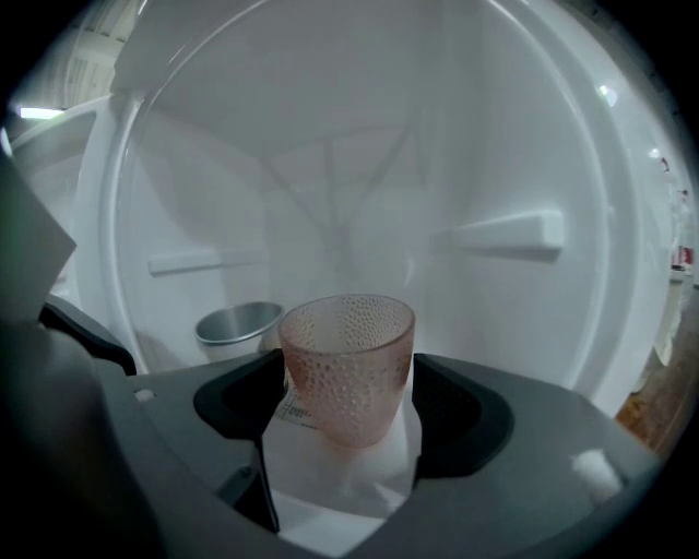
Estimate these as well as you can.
> How far is the small steel cup @ column 237, row 325 away from pixel column 211, row 252?
around 0.082 m
> Say whether the small steel cup @ column 237, row 325 is located less than 0.2 m from the camera that shot this. True or false?
true
> closer one? pixel column 259, row 322 / pixel column 429, row 294
pixel column 259, row 322
> Give me the depth of pixel column 338, row 308.
around 0.108 m
> Could you work out the distance between pixel column 338, row 308 and pixel column 371, row 237?
around 0.107 m
> How far is pixel column 429, row 294 away from pixel column 405, row 292?
around 0.029 m
> In three-dimensional space, how far apart are pixel column 259, row 322 and pixel column 378, row 233?
around 0.160 m
